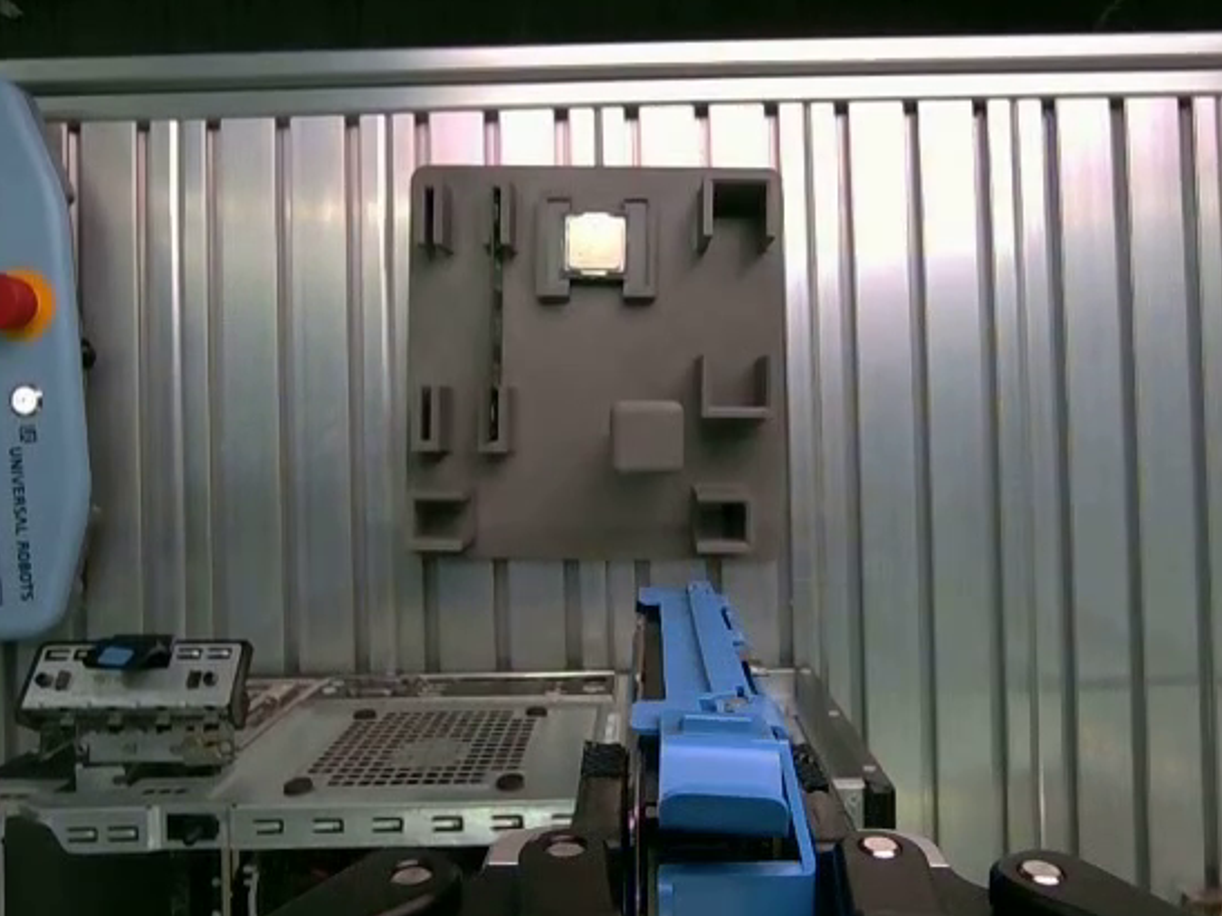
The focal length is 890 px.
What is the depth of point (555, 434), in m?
0.486
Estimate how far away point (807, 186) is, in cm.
50.1
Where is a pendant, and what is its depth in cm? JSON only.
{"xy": [3, 445], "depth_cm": 45.4}
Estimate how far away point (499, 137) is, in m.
0.501
